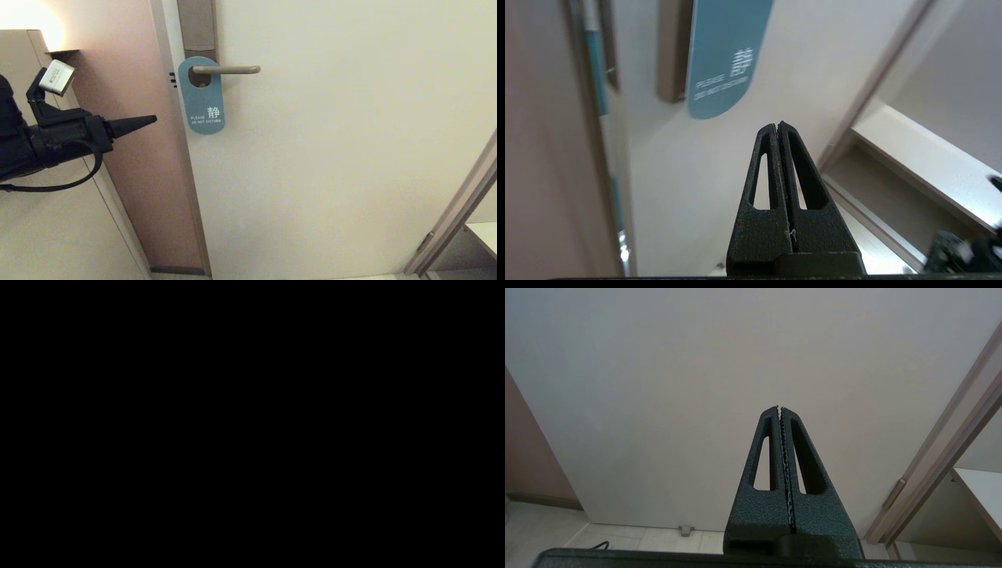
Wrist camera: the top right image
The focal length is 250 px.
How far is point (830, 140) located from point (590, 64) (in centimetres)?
94.7

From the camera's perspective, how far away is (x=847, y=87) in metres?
0.746

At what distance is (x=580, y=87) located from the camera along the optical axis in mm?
241

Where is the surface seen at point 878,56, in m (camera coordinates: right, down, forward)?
(0.382, -0.271, 0.775)

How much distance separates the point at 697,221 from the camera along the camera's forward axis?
1.874 feet

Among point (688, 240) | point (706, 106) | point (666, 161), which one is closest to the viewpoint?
point (706, 106)

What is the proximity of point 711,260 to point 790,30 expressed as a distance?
0.791 m

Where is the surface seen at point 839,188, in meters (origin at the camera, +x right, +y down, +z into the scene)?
(0.435, 0.224, 1.288)

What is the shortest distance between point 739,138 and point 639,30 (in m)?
0.278

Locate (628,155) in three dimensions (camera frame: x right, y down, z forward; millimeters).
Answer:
(-153, 14, 301)

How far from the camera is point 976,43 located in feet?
3.226

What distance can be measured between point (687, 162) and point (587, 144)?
140mm

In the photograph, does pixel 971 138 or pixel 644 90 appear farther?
pixel 971 138

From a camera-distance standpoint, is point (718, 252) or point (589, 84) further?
point (718, 252)

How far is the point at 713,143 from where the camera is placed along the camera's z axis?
1.365 feet

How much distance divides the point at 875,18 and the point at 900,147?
71.2cm

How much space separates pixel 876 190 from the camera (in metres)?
1.331

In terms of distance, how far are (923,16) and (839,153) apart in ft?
2.103

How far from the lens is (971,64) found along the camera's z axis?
1.019m

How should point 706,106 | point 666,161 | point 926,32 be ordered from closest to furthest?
point 706,106
point 666,161
point 926,32

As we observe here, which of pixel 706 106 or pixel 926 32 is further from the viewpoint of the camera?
pixel 926 32

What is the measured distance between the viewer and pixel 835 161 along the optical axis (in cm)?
140.8

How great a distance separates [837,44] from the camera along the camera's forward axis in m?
0.519
